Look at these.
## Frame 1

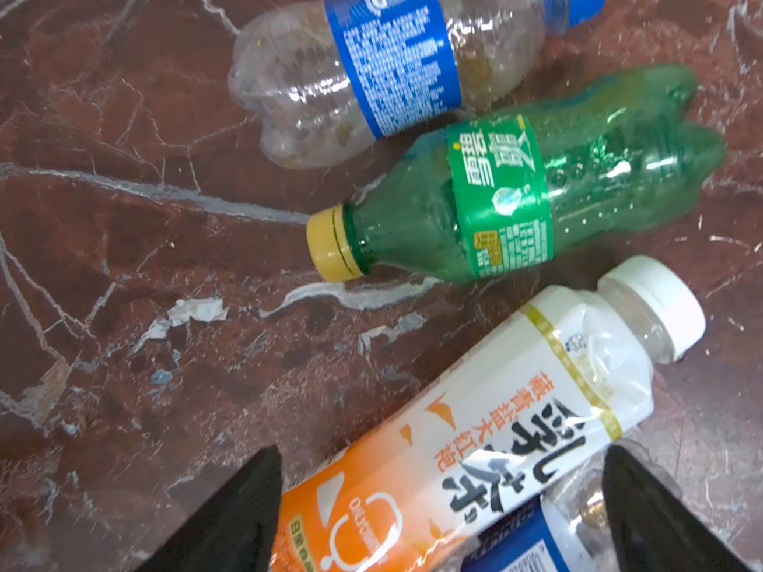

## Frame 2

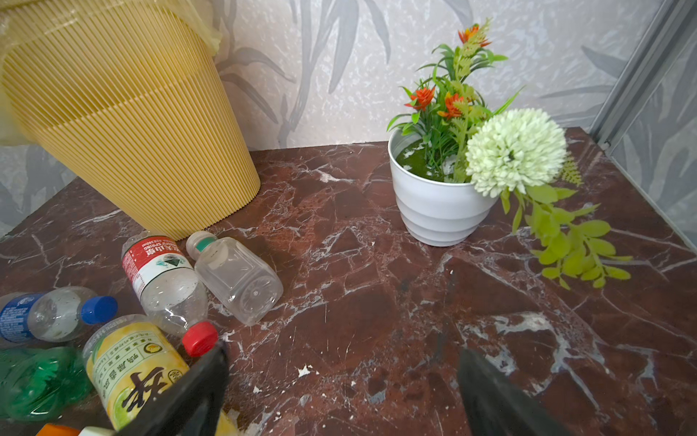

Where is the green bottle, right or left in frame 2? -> Left.
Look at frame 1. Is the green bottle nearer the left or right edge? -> Right.
